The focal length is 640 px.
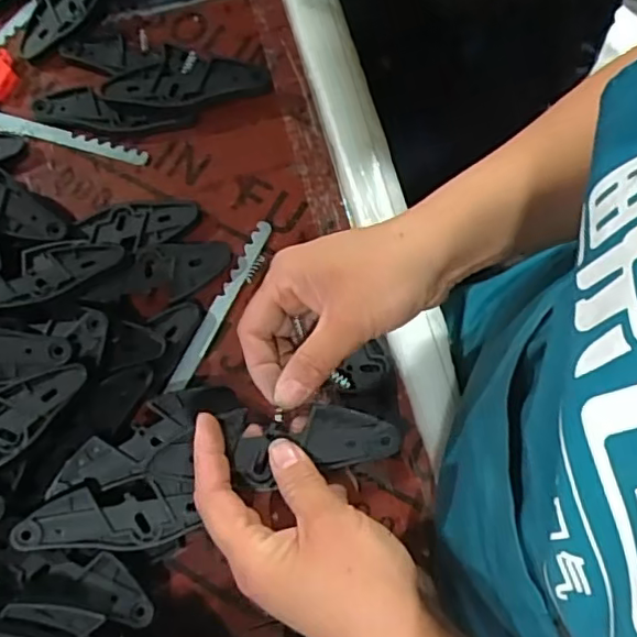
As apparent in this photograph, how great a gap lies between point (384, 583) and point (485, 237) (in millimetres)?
177

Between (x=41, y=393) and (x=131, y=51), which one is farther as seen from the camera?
(x=131, y=51)

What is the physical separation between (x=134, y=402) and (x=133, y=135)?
0.217 metres

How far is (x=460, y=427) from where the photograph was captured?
36.9 centimetres

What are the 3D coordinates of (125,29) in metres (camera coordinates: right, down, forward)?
(-0.160, -0.241, 0.554)

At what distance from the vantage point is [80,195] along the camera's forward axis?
0.510 metres

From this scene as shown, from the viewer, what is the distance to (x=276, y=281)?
1.109ft

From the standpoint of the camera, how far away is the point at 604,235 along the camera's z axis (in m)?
0.206

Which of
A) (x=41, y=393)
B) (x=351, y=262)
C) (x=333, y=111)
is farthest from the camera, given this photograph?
(x=333, y=111)

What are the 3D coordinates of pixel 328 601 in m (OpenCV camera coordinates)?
(0.004, 0.120, 0.269)

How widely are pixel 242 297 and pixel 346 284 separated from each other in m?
0.165

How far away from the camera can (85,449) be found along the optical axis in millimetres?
409

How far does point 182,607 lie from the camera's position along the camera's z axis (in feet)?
1.332

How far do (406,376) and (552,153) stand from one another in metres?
0.171

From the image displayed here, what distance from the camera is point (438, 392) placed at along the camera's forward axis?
427 millimetres

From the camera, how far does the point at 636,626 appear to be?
170mm

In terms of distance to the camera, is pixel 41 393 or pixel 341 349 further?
pixel 41 393

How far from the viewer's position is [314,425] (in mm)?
339

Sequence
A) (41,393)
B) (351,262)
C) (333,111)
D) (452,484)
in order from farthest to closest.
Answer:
(333,111)
(41,393)
(452,484)
(351,262)

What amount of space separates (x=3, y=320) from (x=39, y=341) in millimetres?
36

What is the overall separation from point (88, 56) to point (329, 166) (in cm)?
22.1

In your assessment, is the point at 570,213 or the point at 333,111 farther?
the point at 333,111

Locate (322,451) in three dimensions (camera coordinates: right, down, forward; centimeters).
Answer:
(0.2, 7.0, 33.5)
